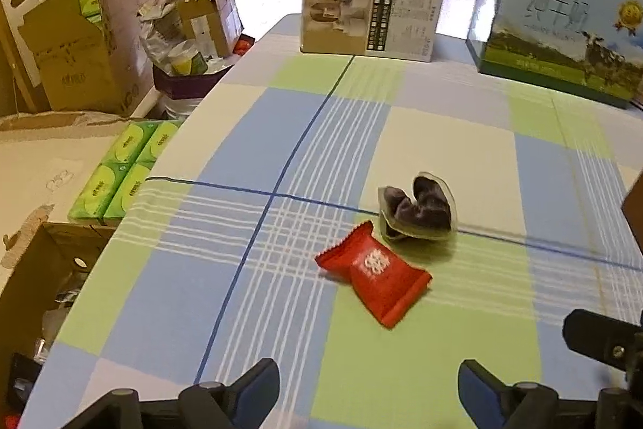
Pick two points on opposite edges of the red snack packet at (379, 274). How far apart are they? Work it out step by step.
Actual size ~ 6.2 cm
Edges: (343, 241), (411, 304)
Apparent size = sqrt((411 - 343)**2 + (304 - 241)**2) = 93 px
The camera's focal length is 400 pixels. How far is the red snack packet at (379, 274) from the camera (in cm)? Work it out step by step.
Depth = focal length * actual size / apparent size = 400 * 6.2 / 93 = 26.7 cm
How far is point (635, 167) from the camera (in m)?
0.427
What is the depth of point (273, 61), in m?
0.463
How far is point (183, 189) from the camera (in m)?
0.315
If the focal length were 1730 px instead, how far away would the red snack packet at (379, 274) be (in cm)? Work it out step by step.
Depth = focal length * actual size / apparent size = 1730 * 6.2 / 93 = 115.3 cm
